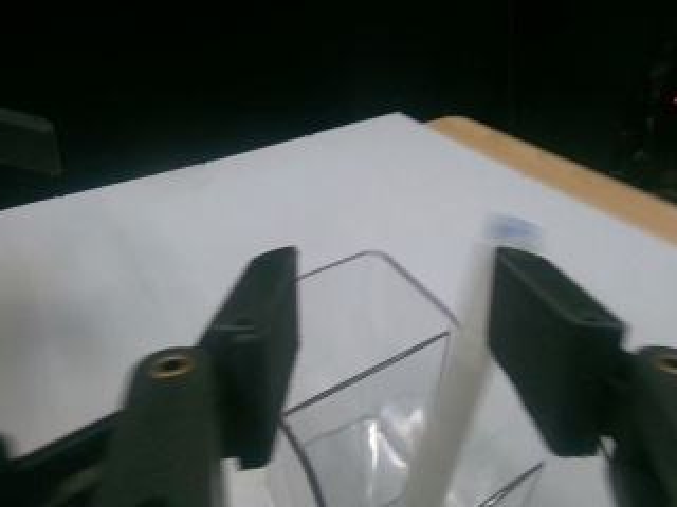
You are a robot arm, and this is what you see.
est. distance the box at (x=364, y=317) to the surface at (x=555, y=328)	11.6 cm
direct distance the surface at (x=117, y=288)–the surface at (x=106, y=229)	8.2 cm
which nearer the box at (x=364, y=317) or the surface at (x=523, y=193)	The box at (x=364, y=317)
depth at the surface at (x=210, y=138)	76.4 cm
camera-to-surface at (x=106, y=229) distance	37.5 cm
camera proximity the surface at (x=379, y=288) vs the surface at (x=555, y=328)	The surface at (x=555, y=328)
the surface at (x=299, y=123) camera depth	89.8 cm
